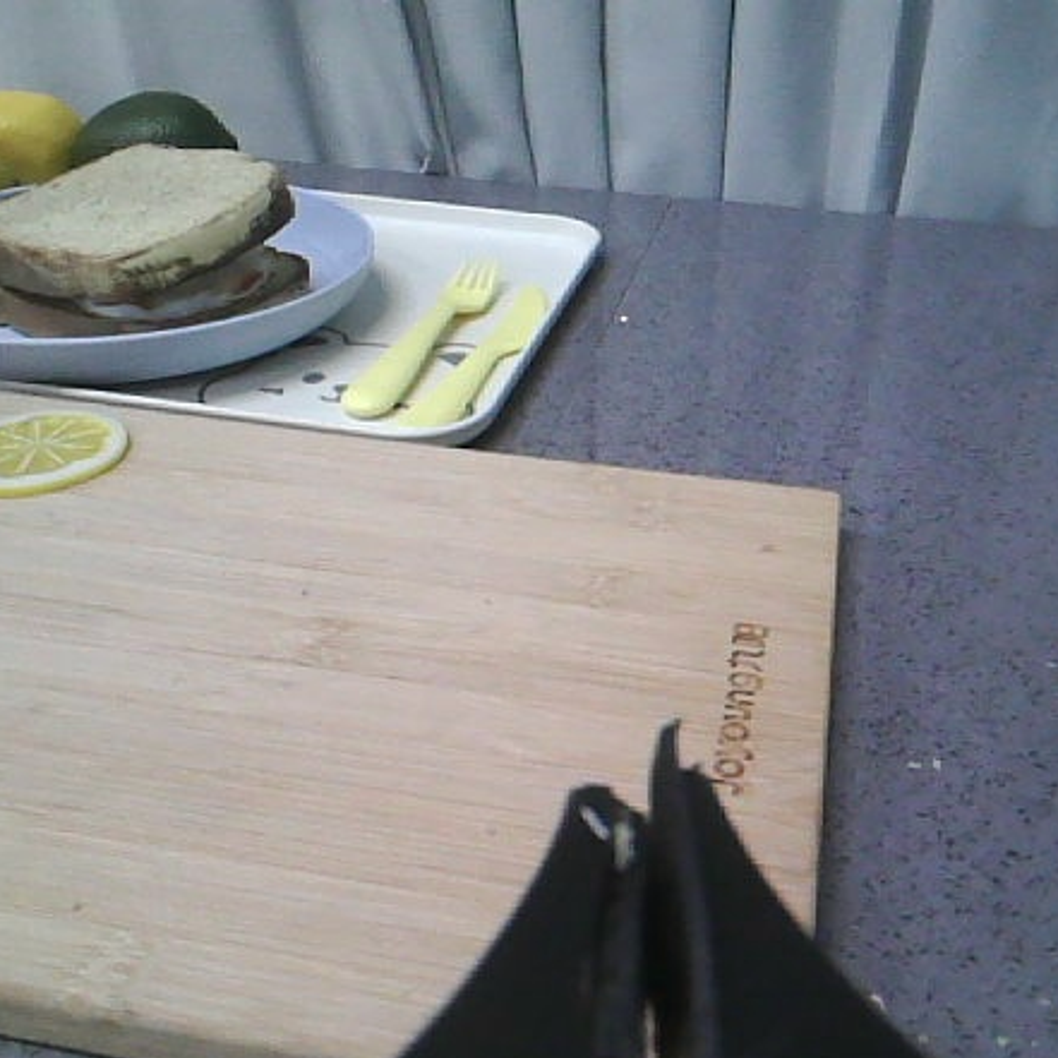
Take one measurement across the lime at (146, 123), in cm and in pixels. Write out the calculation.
Real span ≈ 7.2 cm
Edge pixels: (81, 131), (217, 116)
Apparent span = √((217 − 81)² + (131 − 116)²) = 137 px
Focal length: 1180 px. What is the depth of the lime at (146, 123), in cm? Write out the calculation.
Distance from the camera = focal length × real span / apparent span = 1180 × 7.2 / 137 = 62.0 cm
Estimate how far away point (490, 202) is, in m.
0.727
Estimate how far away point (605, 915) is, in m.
0.087
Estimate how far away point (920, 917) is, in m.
0.284
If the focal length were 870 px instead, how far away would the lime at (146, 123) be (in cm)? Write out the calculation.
Distance from the camera = focal length × real span / apparent span = 870 × 7.2 / 137 = 45.7 cm
